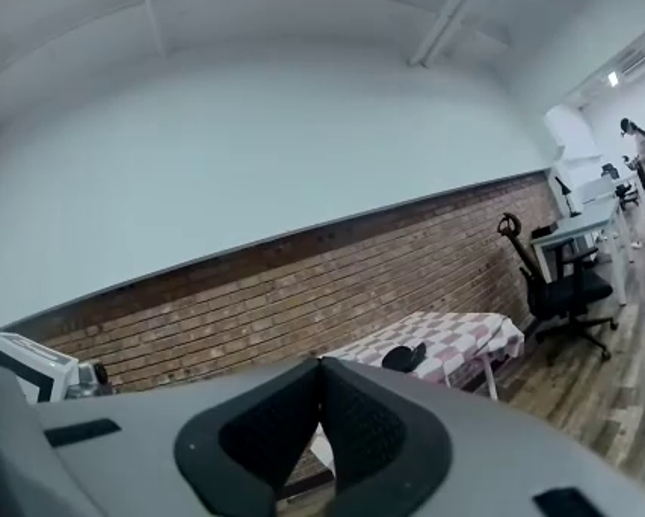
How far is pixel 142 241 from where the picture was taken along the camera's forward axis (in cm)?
97.7

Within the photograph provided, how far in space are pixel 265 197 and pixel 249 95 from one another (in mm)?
741

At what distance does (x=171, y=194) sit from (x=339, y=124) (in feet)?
3.55

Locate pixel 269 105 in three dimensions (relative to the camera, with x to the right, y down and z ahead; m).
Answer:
(-0.338, -0.963, 1.255)

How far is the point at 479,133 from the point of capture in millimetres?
1689

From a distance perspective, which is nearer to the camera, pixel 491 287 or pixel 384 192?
pixel 384 192

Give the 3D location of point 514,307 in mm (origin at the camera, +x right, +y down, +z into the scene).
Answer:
(1608, 430, 1569)

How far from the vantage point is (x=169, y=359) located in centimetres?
101.9

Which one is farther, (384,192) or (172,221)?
(384,192)

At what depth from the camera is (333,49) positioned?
1.49 meters

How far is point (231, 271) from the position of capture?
1173 millimetres

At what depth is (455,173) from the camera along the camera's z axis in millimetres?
1493

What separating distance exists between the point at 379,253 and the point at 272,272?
0.65 m

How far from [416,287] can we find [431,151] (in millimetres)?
992

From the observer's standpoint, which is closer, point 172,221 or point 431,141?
point 172,221

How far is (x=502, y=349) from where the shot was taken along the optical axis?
2.550ft

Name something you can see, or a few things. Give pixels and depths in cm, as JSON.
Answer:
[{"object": "case", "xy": [405, 359], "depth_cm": 75.9}]

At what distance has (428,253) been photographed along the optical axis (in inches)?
57.26
